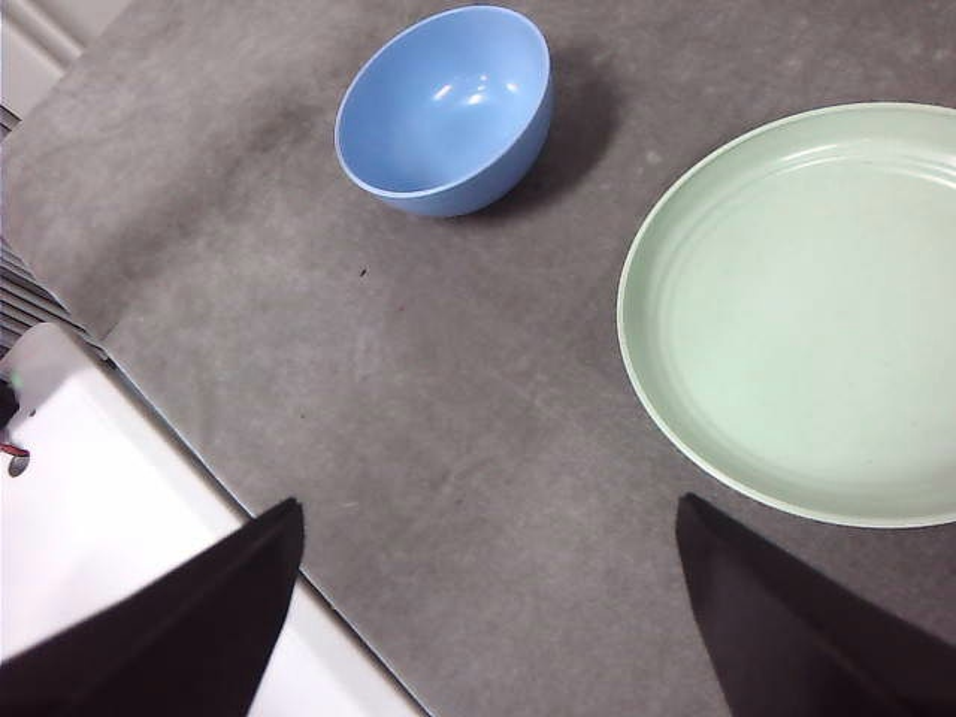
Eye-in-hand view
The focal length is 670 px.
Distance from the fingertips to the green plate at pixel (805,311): 24.8 centimeters.
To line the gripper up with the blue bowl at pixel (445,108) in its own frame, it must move 6.4 centimeters up.
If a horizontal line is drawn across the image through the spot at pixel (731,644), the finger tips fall above it.
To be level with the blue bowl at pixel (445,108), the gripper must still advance 38.2 centimeters.
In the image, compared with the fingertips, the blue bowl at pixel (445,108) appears higher.
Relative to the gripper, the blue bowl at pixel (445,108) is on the left.
